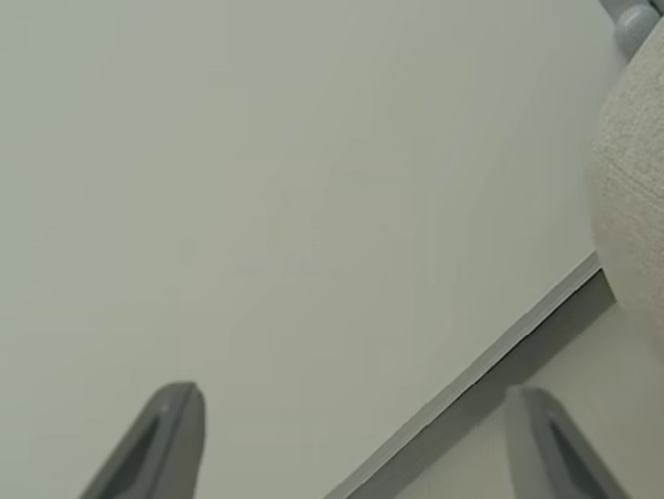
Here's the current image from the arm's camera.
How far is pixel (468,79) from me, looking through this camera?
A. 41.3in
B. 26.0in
B.
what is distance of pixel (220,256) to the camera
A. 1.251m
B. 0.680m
B.
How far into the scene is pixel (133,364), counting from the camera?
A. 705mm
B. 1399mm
A.
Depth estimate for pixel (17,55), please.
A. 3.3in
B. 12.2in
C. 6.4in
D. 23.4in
D.
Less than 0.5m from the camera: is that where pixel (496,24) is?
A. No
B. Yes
A.
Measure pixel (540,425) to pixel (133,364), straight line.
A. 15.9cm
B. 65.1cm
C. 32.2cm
B.
